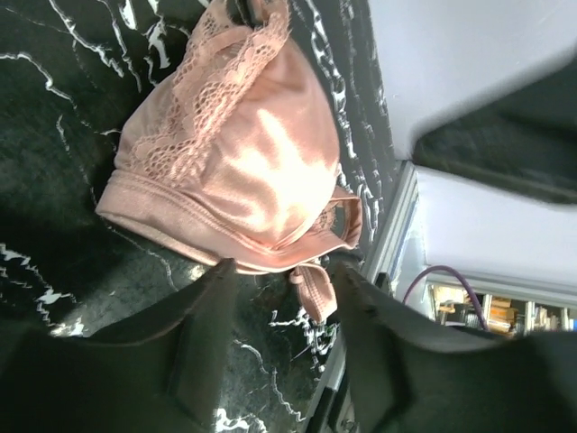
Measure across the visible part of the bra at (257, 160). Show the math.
Physical size ≈ 11.0 cm
Edge pixels: (207, 264), (306, 60)
Apparent size = √((306 − 207)² + (264 − 60)²) = 227 px
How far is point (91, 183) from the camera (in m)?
0.14
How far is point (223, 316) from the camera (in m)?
0.11
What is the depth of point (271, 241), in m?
0.18
